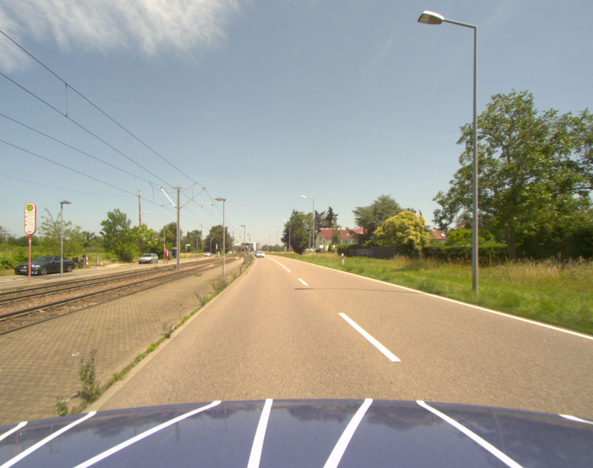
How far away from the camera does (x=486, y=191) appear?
21.0 m

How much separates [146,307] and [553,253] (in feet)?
75.3

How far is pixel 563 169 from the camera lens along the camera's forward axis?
18394mm

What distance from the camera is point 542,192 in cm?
1749

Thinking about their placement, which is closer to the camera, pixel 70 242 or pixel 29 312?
pixel 29 312

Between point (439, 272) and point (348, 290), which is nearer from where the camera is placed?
point (348, 290)

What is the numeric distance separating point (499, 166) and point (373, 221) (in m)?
32.9

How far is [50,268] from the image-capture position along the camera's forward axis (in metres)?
20.6

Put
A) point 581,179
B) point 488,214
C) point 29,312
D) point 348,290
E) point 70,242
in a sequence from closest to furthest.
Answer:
point 29,312 < point 348,290 < point 581,179 < point 488,214 < point 70,242

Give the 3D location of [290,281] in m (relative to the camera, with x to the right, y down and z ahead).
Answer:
(-0.38, 2.47, 15.09)

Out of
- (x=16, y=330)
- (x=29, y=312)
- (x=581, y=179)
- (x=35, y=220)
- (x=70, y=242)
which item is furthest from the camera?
(x=70, y=242)

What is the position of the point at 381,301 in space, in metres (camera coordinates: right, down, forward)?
(2.55, 2.09, 9.27)

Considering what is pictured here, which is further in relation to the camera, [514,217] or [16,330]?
[514,217]

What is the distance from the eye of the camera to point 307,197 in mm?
39458

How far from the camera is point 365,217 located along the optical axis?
54885 millimetres

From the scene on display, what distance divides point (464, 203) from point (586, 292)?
38.7ft

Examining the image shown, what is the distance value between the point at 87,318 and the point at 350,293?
321 inches

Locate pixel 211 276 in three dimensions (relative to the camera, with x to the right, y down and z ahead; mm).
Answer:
(-5204, 2581, 17157)

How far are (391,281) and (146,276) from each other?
15995mm

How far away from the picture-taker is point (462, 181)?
2409cm

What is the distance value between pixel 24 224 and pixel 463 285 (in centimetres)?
2009

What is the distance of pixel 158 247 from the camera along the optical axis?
169ft

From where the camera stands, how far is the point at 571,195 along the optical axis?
1940 cm
